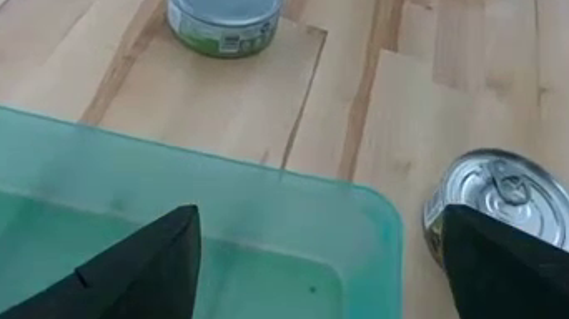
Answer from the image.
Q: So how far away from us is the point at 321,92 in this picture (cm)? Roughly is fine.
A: Around 39 centimeters.
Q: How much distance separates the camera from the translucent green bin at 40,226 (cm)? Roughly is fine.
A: Around 29 centimeters.
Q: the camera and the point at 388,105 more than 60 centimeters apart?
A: No.
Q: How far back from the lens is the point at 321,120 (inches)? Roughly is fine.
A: Around 15 inches.
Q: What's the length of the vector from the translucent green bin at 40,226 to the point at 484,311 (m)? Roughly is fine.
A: Around 0.26 meters.
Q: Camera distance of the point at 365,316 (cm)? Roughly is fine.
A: Around 27 centimeters.
